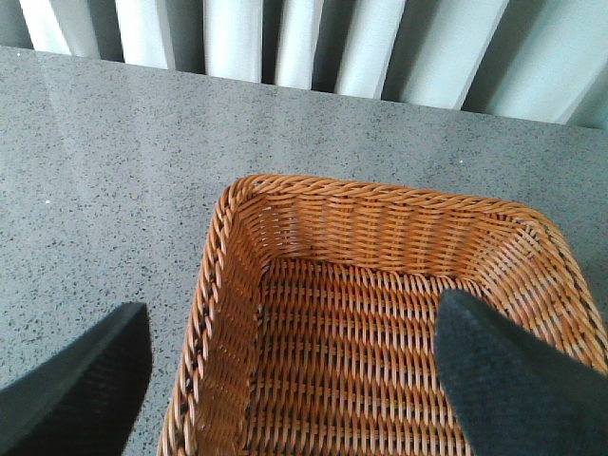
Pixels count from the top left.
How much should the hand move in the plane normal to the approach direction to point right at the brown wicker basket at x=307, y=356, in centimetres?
right: 0.4 centimetres / down: 12.3 centimetres
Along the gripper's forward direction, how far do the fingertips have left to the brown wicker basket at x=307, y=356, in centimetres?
15.2 centimetres
